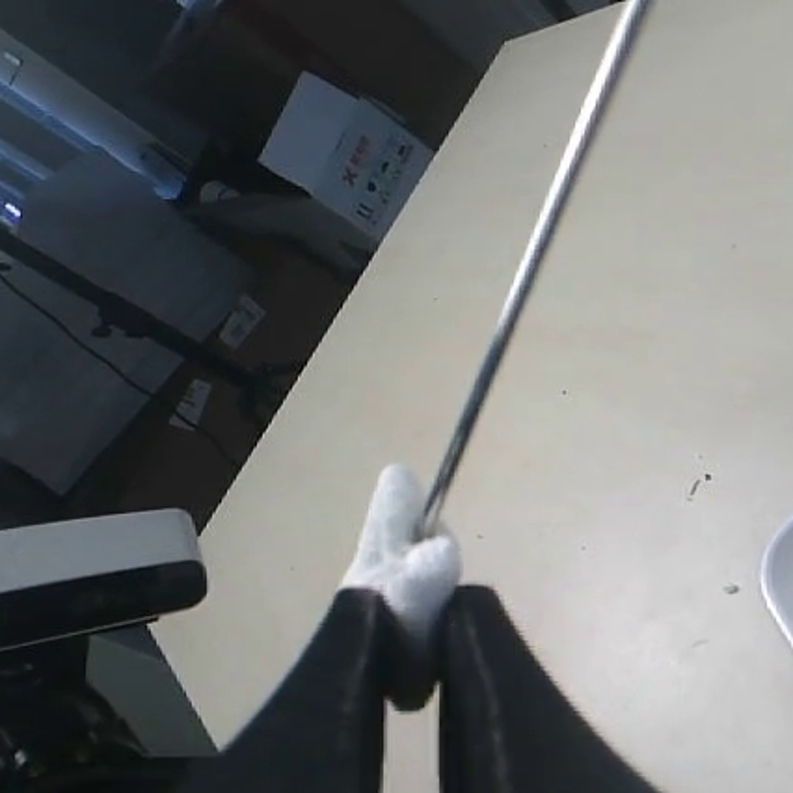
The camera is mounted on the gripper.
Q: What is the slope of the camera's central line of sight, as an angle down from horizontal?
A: 27°
